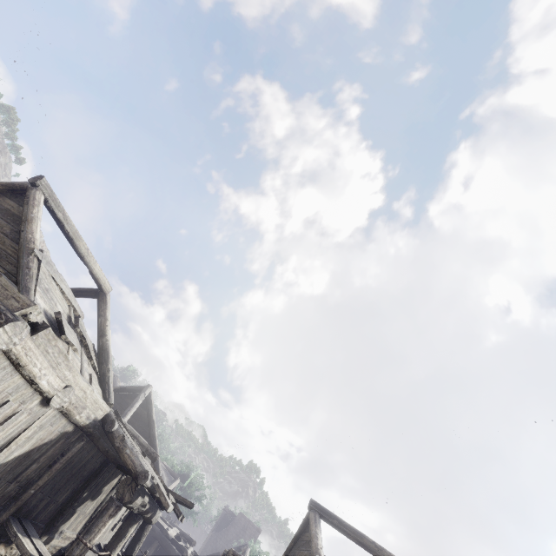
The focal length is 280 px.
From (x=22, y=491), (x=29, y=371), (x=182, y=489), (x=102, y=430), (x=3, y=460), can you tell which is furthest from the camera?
(x=182, y=489)

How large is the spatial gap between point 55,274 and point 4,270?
1.09 meters

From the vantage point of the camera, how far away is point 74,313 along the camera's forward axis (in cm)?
838

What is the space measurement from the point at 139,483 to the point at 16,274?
6.25 meters

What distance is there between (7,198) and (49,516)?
9671 millimetres

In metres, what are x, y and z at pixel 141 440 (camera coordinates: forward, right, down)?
(11.84, -5.83, 6.94)

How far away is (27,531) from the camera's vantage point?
7191mm

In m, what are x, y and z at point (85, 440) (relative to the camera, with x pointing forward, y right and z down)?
(8.28, -5.73, 4.85)

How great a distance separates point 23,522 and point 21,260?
698 cm

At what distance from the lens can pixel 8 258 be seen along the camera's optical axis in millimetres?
6656

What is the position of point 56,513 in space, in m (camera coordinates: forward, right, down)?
(8.66, -6.89, 7.35)

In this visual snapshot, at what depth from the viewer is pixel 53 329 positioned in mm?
6562

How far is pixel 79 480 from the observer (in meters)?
8.98

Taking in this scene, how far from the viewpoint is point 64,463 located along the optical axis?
8.10 meters

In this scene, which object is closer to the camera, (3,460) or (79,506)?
(3,460)

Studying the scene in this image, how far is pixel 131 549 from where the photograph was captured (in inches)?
388

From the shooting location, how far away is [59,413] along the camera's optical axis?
23.7ft

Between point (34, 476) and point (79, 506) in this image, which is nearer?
point (34, 476)

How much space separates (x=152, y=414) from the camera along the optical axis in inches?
676

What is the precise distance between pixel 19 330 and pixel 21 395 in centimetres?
178

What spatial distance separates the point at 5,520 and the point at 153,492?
341 centimetres

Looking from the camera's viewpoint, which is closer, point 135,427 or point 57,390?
point 57,390

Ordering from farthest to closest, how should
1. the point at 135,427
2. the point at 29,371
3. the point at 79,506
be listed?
1. the point at 135,427
2. the point at 79,506
3. the point at 29,371
